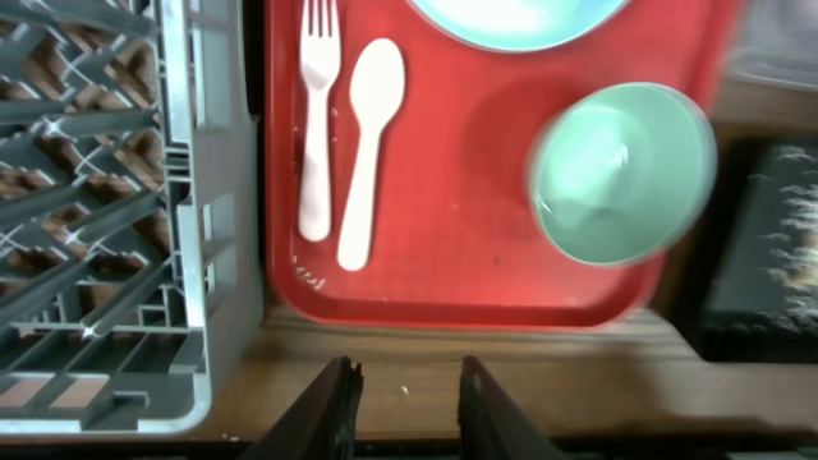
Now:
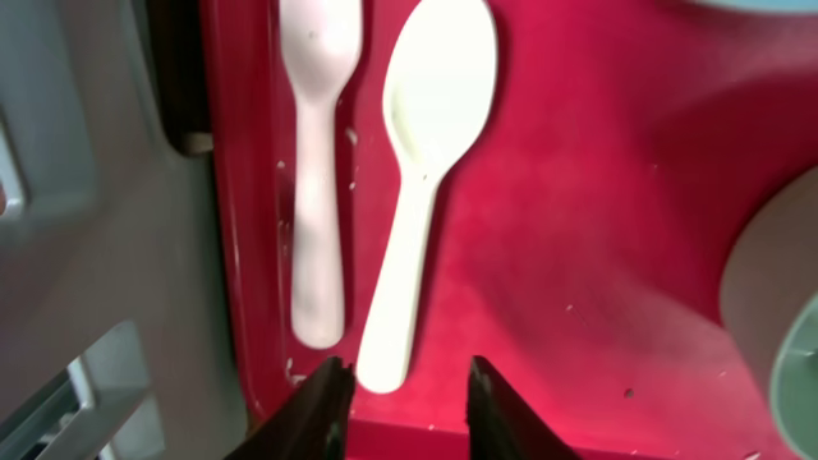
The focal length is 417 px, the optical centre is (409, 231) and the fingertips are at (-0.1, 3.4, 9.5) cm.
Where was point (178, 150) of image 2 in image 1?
[249, 117]
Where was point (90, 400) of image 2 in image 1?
[209, 233]
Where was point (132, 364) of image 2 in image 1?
[228, 220]
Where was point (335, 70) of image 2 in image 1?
[327, 77]
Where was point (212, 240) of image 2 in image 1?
[256, 172]
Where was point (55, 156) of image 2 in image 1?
[216, 104]
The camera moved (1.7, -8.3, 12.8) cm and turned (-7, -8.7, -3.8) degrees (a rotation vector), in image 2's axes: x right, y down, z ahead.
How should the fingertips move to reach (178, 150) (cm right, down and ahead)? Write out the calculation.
In image 1: (249, 117)
Lens distortion: small
Without the rotation = (249, 117) rotated by (7, 8.7, 3.8) degrees = (322, 58)
Shift in x = 322 - 178 = 144 px
Pixels from centre = 322 - 409 = -87 px
Depth = (focal length * move right - pixels from centre * move ahead) / shift = (417 * 1.7 - (-87) * 12.8) / 144 = (708.9 - (-1113.6)) / 144 = 1822.5 / 144 = 12.7 cm
Right of the camera = (x - centre x) * depth / focal length = (178 - 409) * 12.7 / 417 = -7.0 cm
Down from the camera = (y - centre y) * depth / focal length = (150 - 231) * 12.7 / 417 = -2.5 cm
Offset = (right, down, depth) - fingertips = (-7.0, -2.5, 12.7) - (-0.1, 3.4, 9.5) = (-6.9, -5.9, 3.2) cm
Between the fingers? no
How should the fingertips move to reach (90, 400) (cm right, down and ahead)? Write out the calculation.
In image 1: (209, 233)
Lens distortion: small
Without the rotation = (209, 233) rotated by (7, 8.7, 3.8) degrees = (283, 173)
Shift in y = 173 - 400 = -227 px
Pixels from centre = 173 - 231 = -58 px
Depth = (focal length * move down - pixels from centre * move ahead) / shift = (417 * (-8.3) - (-58) * 12.8) / (-227) = (-3461.1 - (-742.4)) / (-227) = -2718.7 / (-227) = 12.0 cm
Right of the camera ~ -9.4 cm
Down from the camera ~ 5.0 cm
Offset = (right, down, depth) - fingertips = (-9.4, 5.0, 12.0) - (-0.1, 3.4, 9.5) = (-9.3, 1.6, 2.5) cm
Between the fingers? no
